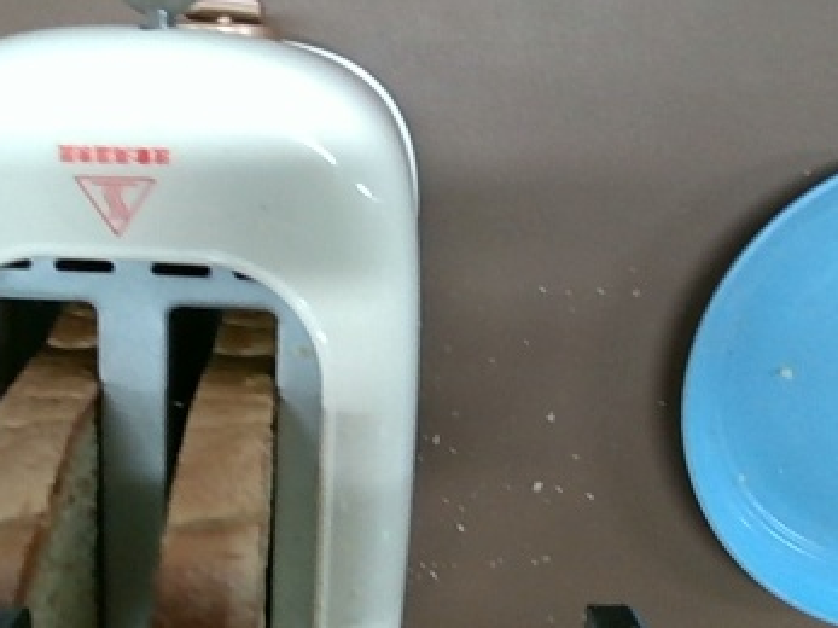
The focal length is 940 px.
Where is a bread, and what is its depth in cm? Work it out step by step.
Pixel: (208, 588)
Endpoints: (158, 575), (264, 579)
Apparent size = sqrt((264 - 158)^2 + (579 - 575)^2) = 106 px
Real size ≈ 1.8 cm
Depth = focal length * real size / apparent size = 940 * 1.8 / 106 = 16.0 cm
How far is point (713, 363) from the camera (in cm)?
36.0
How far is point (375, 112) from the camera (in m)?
0.22
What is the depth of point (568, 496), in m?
0.39
